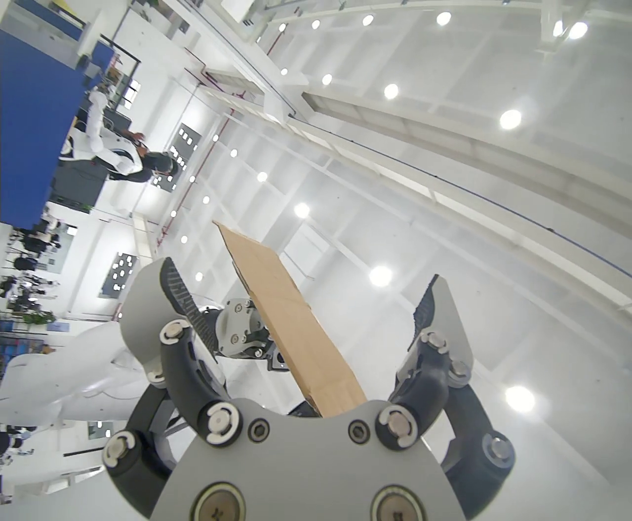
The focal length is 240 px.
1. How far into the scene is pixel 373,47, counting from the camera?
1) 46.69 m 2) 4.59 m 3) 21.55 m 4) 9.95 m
2
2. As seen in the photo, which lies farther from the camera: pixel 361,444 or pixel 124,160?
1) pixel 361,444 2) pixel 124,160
2
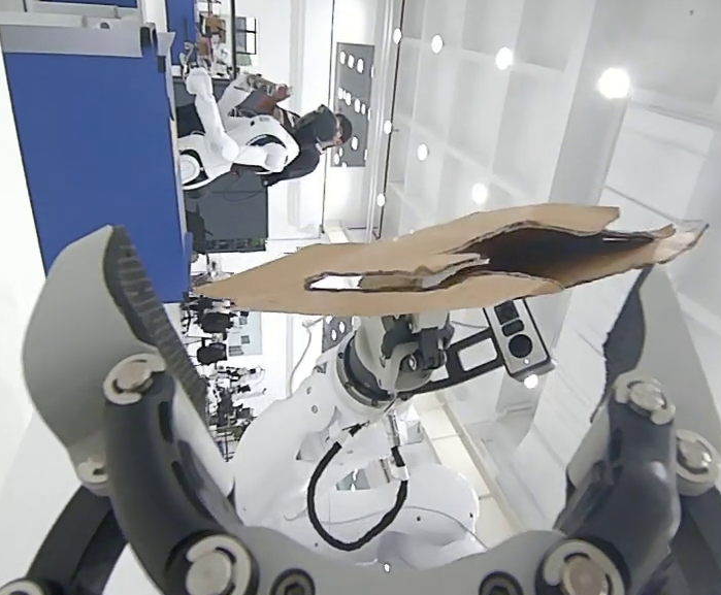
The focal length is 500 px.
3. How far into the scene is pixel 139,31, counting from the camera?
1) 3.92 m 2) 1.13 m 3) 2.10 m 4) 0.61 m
2
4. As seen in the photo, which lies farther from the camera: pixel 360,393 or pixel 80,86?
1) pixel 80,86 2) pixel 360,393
1
